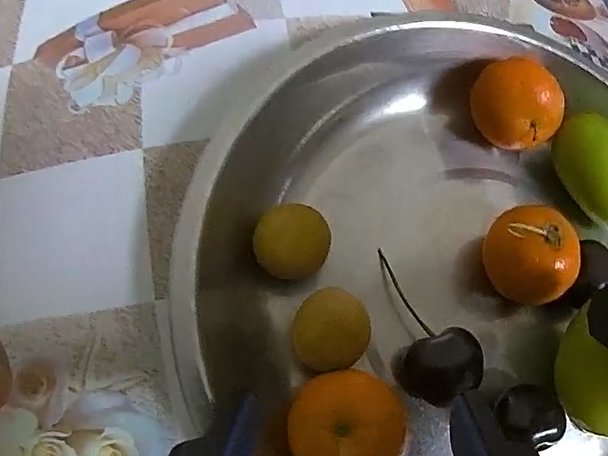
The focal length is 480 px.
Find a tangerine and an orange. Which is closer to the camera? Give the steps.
Tangerine: pixel (529, 253), depth ≈ 15.5 cm
Orange: pixel (347, 423), depth ≈ 13.3 cm
Depths: 13.3 < 15.5
Answer: orange
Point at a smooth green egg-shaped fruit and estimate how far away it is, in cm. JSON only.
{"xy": [595, 387], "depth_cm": 14.7}
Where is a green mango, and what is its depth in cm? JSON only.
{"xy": [595, 160], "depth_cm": 17.6}
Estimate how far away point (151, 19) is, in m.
0.187
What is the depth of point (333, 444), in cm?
13.2
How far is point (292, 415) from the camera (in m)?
0.140
